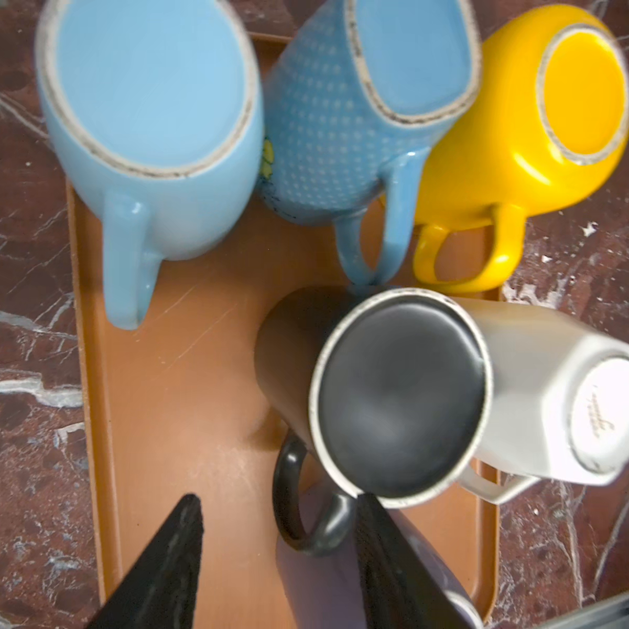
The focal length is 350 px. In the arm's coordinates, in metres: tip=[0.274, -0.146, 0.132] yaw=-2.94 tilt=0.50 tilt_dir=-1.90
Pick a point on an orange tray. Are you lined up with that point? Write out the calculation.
Orange tray: pixel (184, 431)
Where the gripper would land: (221, 395)
Error right in the picture ~ -0.021 m
Error up in the picture ~ -0.018 m
Picture right, in the arm's axes = (cos(yaw), sin(yaw)) = (cos(-2.94), sin(-2.94)) = (-0.980, -0.200)
Picture up, in the arm's axes = (-sin(yaw), cos(yaw)) = (0.200, -0.980)
Move = error right * picture right + error up * picture up = -0.021 * (-0.980, -0.200) + (-0.018) * (0.200, -0.980) = (0.017, 0.022) m
New position = tip + move = (0.274, -0.146) + (0.017, 0.022) = (0.291, -0.124) m
Length of the move = sqrt(0.017**2 + 0.022**2) = 0.028 m
Lined up (within 0.02 m)? 0.028 >= 0.02, so no
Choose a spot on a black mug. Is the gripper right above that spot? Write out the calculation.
Black mug: pixel (370, 359)
Where the gripper would land: (221, 395)
Error right in the picture ~ 0.045 m
Error up in the picture ~ 0.034 m
Picture right, in the arm's axes = (cos(yaw), sin(yaw)) = (cos(-2.94), sin(-2.94)) = (-0.980, -0.200)
Picture up, in the arm's axes = (-sin(yaw), cos(yaw)) = (0.200, -0.980)
Move = error right * picture right + error up * picture up = 0.045 * (-0.980, -0.200) + 0.034 * (0.200, -0.980) = (-0.037, -0.042) m
New position = tip + move = (0.274, -0.146) + (-0.037, -0.042) = (0.237, -0.188) m
Length of the move = sqrt((-0.037)**2 + (-0.042)**2) = 0.056 m
Lined up (within 0.02 m)? 0.056 >= 0.02, so no
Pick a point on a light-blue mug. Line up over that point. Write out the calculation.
Light-blue mug: pixel (146, 68)
Where the gripper would land: (221, 395)
Error right in the picture ~ -0.031 m
Error up in the picture ~ 0.114 m
Picture right, in the arm's axes = (cos(yaw), sin(yaw)) = (cos(-2.94), sin(-2.94)) = (-0.980, -0.200)
Picture up, in the arm's axes = (-sin(yaw), cos(yaw)) = (0.200, -0.980)
Move = error right * picture right + error up * picture up = -0.031 * (-0.980, -0.200) + 0.114 * (0.200, -0.980) = (0.053, -0.106) m
New position = tip + move = (0.274, -0.146) + (0.053, -0.106) = (0.327, -0.252) m
Length of the move = sqrt(0.053**2 + (-0.106)**2) = 0.119 m
Lined up to begin with (within 0.02 m)? 0.119 >= 0.02, so no
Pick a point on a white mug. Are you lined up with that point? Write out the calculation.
White mug: pixel (565, 429)
Where the gripper would land: (221, 395)
Error right in the picture ~ 0.121 m
Error up in the picture ~ 0.007 m (as if seen from straight overhead; perspective puts the point's pixel below the landing spot)
Picture right, in the arm's axes = (cos(yaw), sin(yaw)) = (cos(-2.94), sin(-2.94)) = (-0.980, -0.200)
Picture up, in the arm's axes = (-sin(yaw), cos(yaw)) = (0.200, -0.980)
Move = error right * picture right + error up * picture up = 0.121 * (-0.980, -0.200) + 0.007 * (0.200, -0.980) = (-0.117, -0.031) m
New position = tip + move = (0.274, -0.146) + (-0.117, -0.031) = (0.157, -0.177) m
Length of the move = sqrt((-0.117)**2 + (-0.031)**2) = 0.121 m
Lined up (within 0.02 m)? 0.121 >= 0.02, so no
